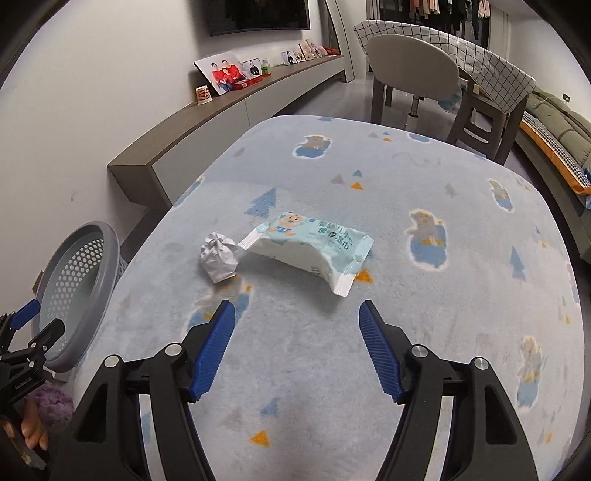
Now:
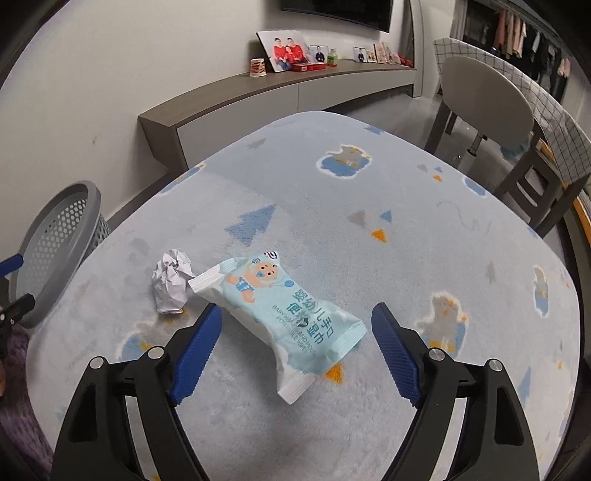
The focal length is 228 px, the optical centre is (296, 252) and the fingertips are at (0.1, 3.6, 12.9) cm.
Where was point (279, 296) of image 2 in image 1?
[309, 227]
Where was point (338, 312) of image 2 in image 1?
[351, 229]
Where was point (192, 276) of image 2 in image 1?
[235, 244]
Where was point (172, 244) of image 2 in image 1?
[205, 235]
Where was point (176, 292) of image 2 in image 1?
[228, 258]
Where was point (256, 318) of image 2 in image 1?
[301, 242]
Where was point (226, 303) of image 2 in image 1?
[274, 244]
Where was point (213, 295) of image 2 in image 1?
[262, 244]
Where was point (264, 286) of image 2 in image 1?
[297, 225]
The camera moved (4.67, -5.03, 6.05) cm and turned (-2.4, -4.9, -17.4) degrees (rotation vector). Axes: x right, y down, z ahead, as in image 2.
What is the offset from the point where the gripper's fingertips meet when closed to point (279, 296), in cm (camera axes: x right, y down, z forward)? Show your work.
Same point in image 1: (309, 227)
Lens distortion: small
Without the rotation = (309, 227) rotated by (2.4, 4.9, 17.4) degrees = (337, 225)
Parallax in y = 225 − 296 = -71 px
Pixels from centre = 225 − 252 = -27 px
Depth = (focal length × move down − pixels from centre × move ahead) / parallax = (228 × (-5.03) − (-27) × 6.05) / (-71) = (-1146.84 − (-163.35)) / (-71) = -983.49 / (-71) = 13.9 cm
Right of the camera = (x − centre x) × depth / focal length = (279 − 296) × 13.9 / 228 = -1.0 cm
Down from the camera = (y − centre y) × depth / focal length = (296 − 252) × 13.9 / 228 = 2.7 cm
From the fingertips = (right, down, depth) − fingertips = (-1.0, 2.7, 13.9) − (0.1, 3.6, 12.9) = (-1.1, -0.9, 1.0) cm
Between the fingers? maybe
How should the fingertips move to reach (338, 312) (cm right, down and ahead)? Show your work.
Same point in image 1: (351, 229)
Lens distortion: small
Without the rotation = (351, 229) rotated by (2.4, 4.9, 17.4) degrees = (378, 240)
Parallax in y = 240 − 312 = -72 px
Pixels from centre = 240 − 252 = -12 px
Depth = (focal length × move down − pixels from centre × move ahead) / parallax = (228 × (-5.03) − (-12) × 6.05) / (-72) = (-1146.84 − (-72.6)) / (-72) = -1074.24 / (-72) = 14.9 cm
Right of the camera = (x − centre x) × depth / focal length = (338 − 296) × 14.9 / 228 = 2.7 cm
Down from the camera = (y − centre y) × depth / focal length = (312 − 252) × 14.9 / 228 = 3.9 cm
From the fingertips = (right, down, depth) − fingertips = (2.7, 3.9, 14.9) − (0.1, 3.6, 12.9) = (2.6, 0.3, 2.0) cm
Between the fingers? no
